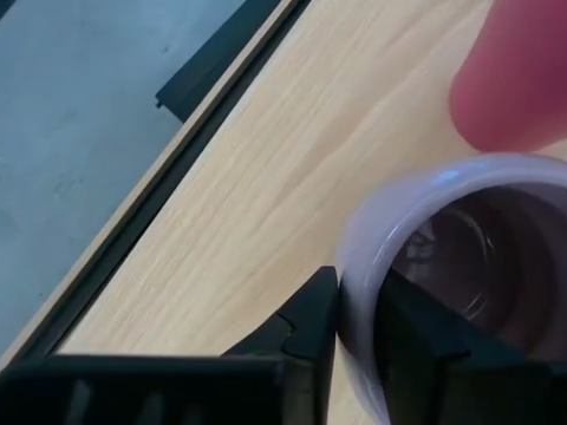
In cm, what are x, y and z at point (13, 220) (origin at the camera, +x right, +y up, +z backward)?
(-87.1, -2.5, -131.8)

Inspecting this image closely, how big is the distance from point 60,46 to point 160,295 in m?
1.45

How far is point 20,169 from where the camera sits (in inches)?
52.37

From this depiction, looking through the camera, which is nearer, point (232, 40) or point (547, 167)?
point (547, 167)

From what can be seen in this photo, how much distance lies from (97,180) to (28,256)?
330mm

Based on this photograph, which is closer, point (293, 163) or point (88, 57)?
point (293, 163)

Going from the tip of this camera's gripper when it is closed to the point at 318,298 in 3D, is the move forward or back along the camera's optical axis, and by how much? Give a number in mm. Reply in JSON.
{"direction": "back", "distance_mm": 28}

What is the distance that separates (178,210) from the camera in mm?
209

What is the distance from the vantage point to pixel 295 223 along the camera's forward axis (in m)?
0.20

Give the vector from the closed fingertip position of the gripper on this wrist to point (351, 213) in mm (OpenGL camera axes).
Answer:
(15, 20, -89)

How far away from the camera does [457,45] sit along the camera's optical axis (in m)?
0.20

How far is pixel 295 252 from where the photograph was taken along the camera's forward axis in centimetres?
19.9

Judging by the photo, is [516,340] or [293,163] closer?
[516,340]

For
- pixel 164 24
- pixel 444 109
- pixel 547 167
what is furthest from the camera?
pixel 164 24

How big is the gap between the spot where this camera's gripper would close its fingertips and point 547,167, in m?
0.06

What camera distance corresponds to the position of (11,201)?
1325 millimetres

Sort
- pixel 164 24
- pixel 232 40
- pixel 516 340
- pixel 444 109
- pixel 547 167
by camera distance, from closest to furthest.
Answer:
pixel 547 167 < pixel 516 340 < pixel 444 109 < pixel 232 40 < pixel 164 24

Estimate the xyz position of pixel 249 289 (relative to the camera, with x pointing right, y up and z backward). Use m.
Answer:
(-0.017, -0.040, -0.200)

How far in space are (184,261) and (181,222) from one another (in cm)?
2.1

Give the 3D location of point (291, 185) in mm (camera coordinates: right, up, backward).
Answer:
(4, 14, -202)

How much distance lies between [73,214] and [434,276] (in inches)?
53.42

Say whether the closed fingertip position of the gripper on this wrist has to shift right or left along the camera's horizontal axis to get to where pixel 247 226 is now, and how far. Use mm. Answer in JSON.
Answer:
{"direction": "left", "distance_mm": 39}

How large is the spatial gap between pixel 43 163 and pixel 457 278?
4.805 feet

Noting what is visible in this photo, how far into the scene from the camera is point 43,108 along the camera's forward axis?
1.34m

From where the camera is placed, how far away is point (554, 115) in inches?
5.03

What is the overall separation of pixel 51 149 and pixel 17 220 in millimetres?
254

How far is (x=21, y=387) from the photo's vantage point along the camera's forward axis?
3.7 centimetres
